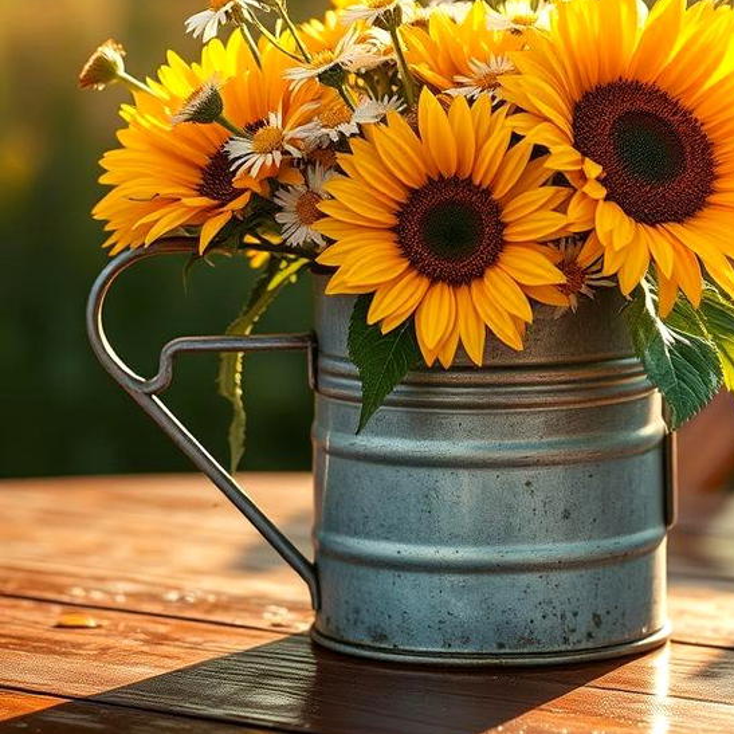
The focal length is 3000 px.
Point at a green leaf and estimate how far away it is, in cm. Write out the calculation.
Pixel: (236, 361)
Endpoints: (232, 473), (273, 263)
Apparent size = √((273 − 232)² + (473 − 263)²) = 214 px
Actual size ≈ 9.4 cm
Depth = focal length × actual size / apparent size = 3000 × 9.4 / 214 = 131.8 cm
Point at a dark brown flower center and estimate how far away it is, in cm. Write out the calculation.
Pixel: (646, 150)
Endpoints: (593, 89), (698, 210)
Apparent size = √((698 − 593)² + (210 − 89)²) = 160 px
Actual size ≈ 6.6 cm
Depth = focal length × actual size / apparent size = 3000 × 6.6 / 160 = 123.8 cm
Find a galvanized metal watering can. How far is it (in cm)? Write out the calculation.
Pixel: (467, 490)
Endpoints: (97, 354), (662, 554)
Apparent size = √((662 − 97)² + (554 − 354)²) = 599 px
Actual size ≈ 25.5 cm
Depth = focal length × actual size / apparent size = 3000 × 25.5 / 599 = 127.7 cm
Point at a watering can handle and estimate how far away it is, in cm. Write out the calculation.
Pixel: (163, 380)
Endpoints: (113, 258), (316, 608)
Apparent size = √((316 − 113)² + (608 − 258)²) = 405 px
Actual size ≈ 17.4 cm
Depth = focal length × actual size / apparent size = 3000 × 17.4 / 405 = 128.9 cm
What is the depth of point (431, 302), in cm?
121.9
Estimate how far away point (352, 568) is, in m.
1.291
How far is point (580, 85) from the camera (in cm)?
124.2
